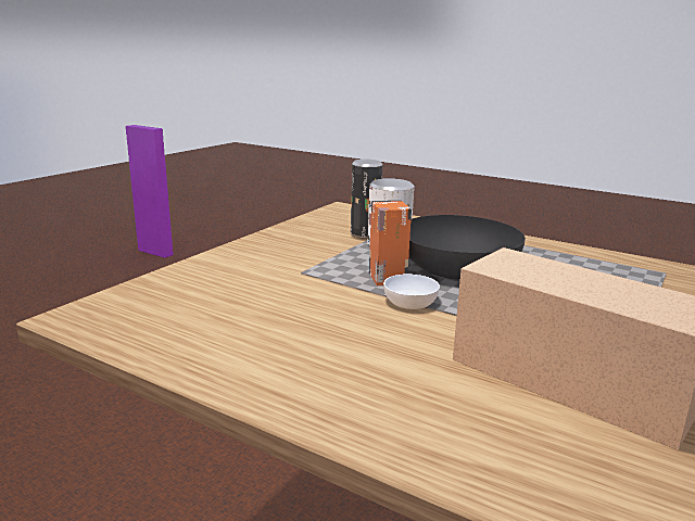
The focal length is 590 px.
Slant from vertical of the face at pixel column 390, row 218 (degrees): 0 degrees
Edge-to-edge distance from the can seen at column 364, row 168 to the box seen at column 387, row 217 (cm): 16.2 centimetres
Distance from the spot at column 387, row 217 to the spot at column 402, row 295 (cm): 11.8 centimetres
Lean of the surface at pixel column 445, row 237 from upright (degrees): 41 degrees
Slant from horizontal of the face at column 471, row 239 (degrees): 49 degrees
